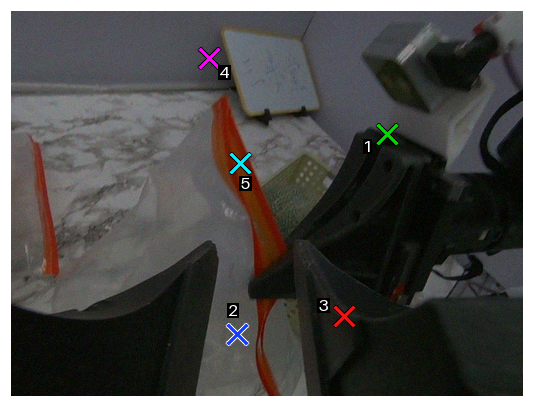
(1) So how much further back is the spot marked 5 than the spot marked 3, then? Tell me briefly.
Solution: 114mm behind.
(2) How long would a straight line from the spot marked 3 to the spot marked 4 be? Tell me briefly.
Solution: Approximately 817mm.
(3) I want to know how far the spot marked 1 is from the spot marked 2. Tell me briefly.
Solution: ~325mm
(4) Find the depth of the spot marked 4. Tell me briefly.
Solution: 764mm or so.
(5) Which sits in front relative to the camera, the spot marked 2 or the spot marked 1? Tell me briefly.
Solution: Looks like the spot marked 1.
